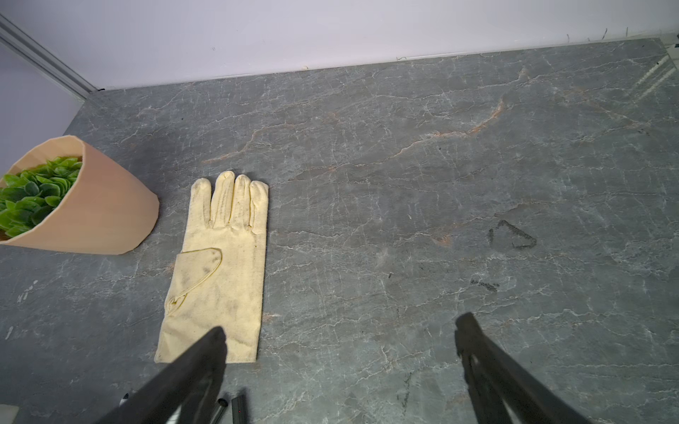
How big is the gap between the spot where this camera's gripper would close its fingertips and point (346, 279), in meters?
0.20

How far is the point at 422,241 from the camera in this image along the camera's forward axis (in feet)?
0.96

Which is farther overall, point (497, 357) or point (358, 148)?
point (358, 148)

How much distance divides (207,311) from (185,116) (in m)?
0.36

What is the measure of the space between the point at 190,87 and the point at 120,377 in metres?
0.49

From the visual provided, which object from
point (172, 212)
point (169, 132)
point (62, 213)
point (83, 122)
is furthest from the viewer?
point (83, 122)

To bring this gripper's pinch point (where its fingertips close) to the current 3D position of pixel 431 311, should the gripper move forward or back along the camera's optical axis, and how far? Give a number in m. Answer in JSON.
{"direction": "forward", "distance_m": 0.168}

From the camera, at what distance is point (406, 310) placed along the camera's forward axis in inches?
10.54

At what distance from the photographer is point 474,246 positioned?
0.917 feet

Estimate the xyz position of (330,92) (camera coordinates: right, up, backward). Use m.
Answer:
(-0.024, 0.185, -0.422)

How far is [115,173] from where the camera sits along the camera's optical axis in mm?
322

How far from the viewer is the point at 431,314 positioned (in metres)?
0.26

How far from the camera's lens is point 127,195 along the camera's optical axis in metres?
0.33

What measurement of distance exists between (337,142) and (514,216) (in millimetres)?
255

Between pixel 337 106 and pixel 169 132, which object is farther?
pixel 169 132

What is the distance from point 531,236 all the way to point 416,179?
0.14 metres

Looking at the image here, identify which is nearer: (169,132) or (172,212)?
(172,212)

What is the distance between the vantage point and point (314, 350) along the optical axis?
0.27m

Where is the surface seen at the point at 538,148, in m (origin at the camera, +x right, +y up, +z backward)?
(0.254, 0.068, -0.311)

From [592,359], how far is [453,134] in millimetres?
271

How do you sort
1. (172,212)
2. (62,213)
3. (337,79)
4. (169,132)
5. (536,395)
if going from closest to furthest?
(536,395)
(62,213)
(172,212)
(337,79)
(169,132)

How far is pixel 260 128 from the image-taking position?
1.382 ft

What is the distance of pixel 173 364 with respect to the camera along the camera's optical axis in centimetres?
6.8

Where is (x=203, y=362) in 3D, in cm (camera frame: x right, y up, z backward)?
(-4.6, -4.9, -7.8)

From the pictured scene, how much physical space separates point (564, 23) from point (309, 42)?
0.40m

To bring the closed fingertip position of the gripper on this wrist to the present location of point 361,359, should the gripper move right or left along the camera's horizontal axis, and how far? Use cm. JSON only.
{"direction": "right", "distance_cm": 2.1}

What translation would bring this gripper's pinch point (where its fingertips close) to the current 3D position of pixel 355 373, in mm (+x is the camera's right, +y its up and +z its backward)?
(14, -119, -159)
